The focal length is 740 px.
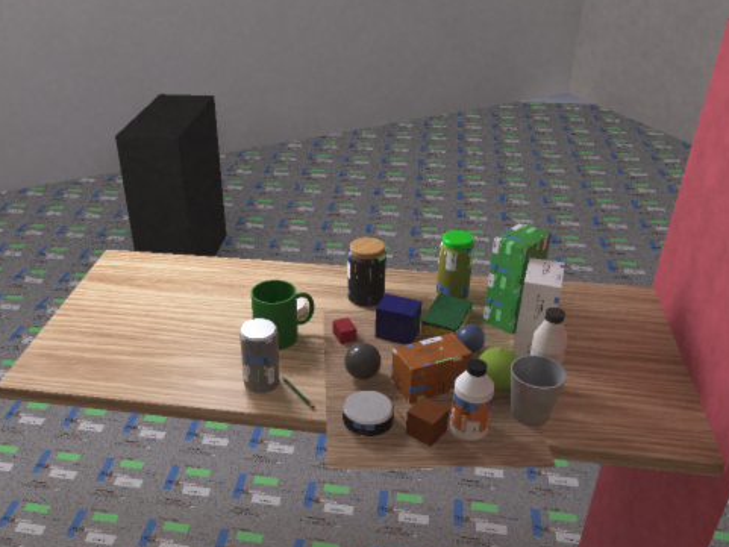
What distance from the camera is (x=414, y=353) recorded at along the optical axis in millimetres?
1291

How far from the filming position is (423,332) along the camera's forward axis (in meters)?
1.48

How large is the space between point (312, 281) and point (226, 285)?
191 millimetres

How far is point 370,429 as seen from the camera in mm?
1202

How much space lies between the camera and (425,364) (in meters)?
1.27

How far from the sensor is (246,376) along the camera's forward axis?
128.9cm

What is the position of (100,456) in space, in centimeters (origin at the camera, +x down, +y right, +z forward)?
(62.6, -89.7, 242.3)

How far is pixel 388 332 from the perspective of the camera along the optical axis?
4.722ft

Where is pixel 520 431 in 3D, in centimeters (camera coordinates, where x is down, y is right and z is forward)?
(26.1, 25.6, 124.2)

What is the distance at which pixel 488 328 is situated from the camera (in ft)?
4.91

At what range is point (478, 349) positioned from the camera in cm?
140.2

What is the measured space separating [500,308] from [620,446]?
0.36m

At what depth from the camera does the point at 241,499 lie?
2.29 m

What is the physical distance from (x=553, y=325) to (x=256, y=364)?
0.50 meters

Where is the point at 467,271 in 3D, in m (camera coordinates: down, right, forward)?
(-0.001, 0.208, 1.543)

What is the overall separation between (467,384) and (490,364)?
13.0 centimetres

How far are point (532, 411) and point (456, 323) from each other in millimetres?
280
